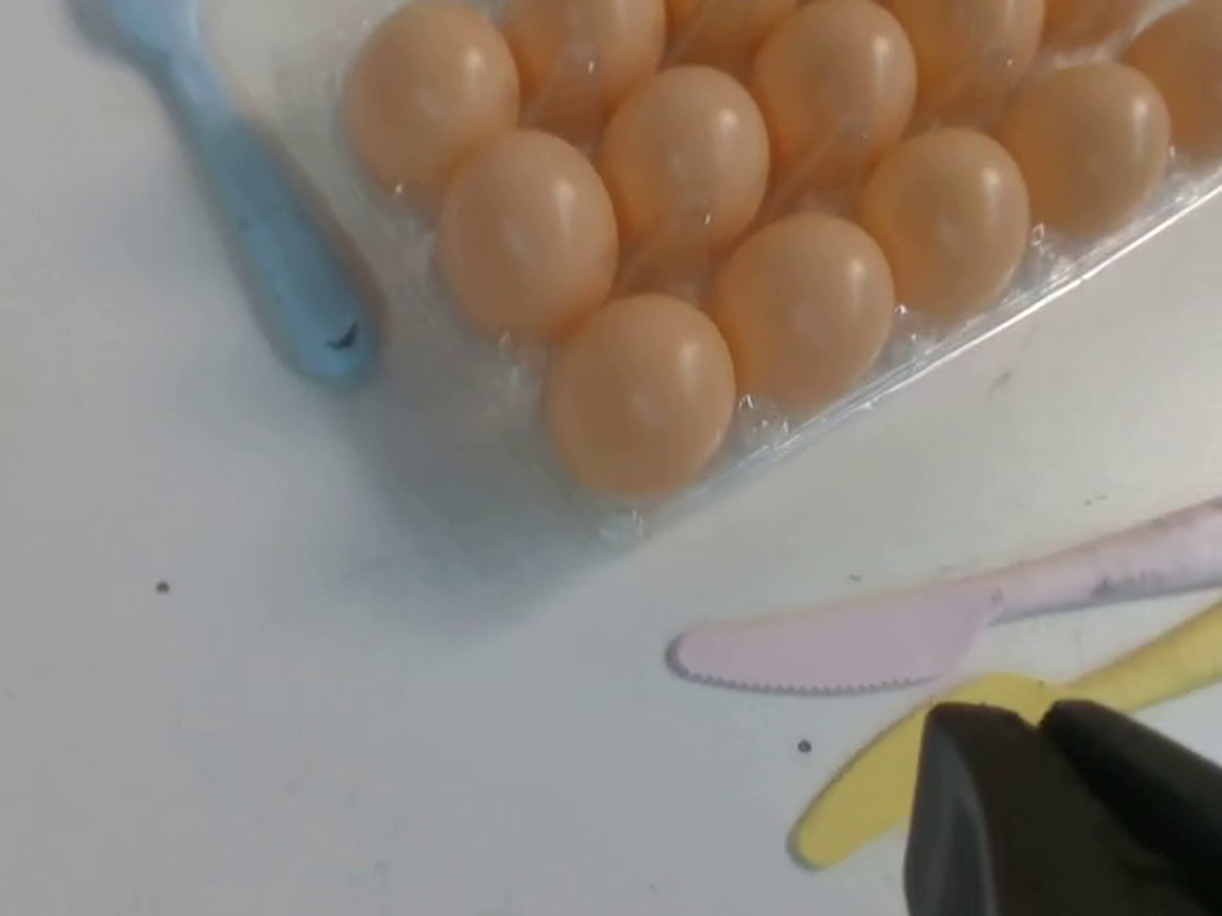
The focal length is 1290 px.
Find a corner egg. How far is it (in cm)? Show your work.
Position in the image: (640, 394)
Endpoints: (571, 473), (713, 321)
Size in the image = √((713 - 571)² + (473 - 321)²) = 208 px
Real size ≈ 4.7 cm
Depth = focal length · real size / size in the image = 1290 · 4.7 / 208 = 29.1 cm
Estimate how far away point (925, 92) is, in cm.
34.7
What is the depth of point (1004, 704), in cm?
33.2
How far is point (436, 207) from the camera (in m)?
0.33
